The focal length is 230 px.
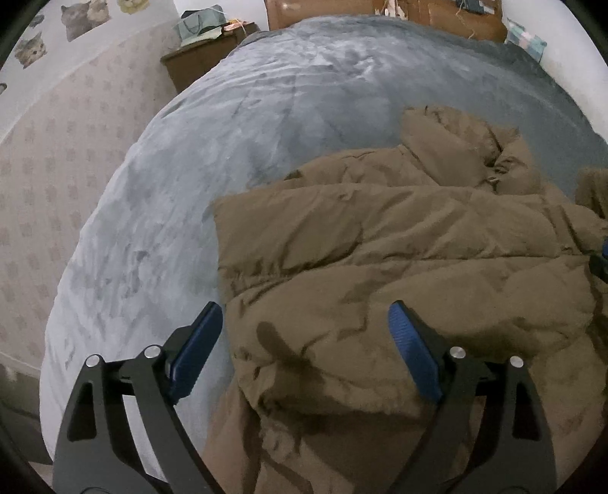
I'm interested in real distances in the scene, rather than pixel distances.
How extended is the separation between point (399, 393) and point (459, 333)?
2.03 inches

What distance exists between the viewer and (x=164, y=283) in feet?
0.703

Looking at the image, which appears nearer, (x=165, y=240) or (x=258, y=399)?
(x=258, y=399)

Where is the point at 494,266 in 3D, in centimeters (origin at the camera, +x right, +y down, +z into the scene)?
(13.7, 1.4, 12.8)

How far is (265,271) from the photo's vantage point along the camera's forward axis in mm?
163

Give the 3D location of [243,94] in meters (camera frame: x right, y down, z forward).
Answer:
(-0.132, -0.326, 0.417)

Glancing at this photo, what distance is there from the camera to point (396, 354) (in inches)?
4.94

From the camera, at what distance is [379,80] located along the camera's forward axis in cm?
39.6

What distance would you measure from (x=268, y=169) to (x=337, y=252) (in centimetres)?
16.7

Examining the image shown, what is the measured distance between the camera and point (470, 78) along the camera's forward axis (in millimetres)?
417

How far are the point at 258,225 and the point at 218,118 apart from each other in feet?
1.091

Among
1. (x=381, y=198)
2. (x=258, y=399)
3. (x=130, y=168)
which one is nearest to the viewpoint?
(x=258, y=399)

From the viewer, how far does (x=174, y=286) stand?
0.692 feet

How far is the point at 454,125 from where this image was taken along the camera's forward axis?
0.806ft

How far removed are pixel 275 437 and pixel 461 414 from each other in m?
0.126

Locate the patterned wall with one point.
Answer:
(46, 160)

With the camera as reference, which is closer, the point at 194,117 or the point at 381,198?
the point at 381,198

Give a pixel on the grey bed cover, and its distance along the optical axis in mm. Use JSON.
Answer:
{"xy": [266, 125], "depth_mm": 331}

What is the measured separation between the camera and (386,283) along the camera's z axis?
0.488 ft

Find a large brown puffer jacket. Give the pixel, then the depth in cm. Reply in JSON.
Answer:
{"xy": [399, 266], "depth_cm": 14.9}
